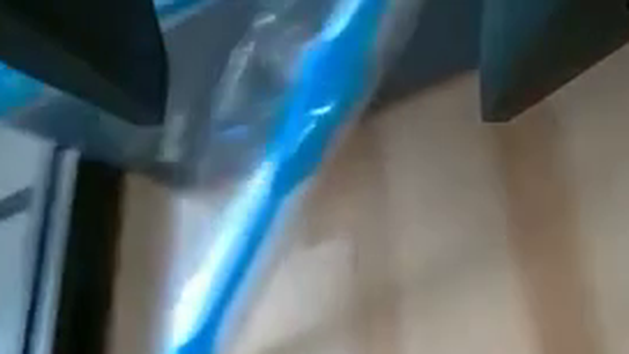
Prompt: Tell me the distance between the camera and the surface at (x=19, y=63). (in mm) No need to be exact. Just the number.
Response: 87

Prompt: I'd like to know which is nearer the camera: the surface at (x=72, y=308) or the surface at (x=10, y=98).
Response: surface at (x=10, y=98)

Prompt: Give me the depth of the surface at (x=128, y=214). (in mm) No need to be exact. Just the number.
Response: 244

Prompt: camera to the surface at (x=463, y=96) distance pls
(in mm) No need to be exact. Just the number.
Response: 183

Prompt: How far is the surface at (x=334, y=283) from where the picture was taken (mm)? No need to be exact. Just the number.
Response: 183

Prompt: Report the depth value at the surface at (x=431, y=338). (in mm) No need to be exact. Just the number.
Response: 160

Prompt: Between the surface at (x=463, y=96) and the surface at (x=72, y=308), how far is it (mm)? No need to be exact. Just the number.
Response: 127

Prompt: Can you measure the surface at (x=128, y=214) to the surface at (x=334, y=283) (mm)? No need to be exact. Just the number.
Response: 90

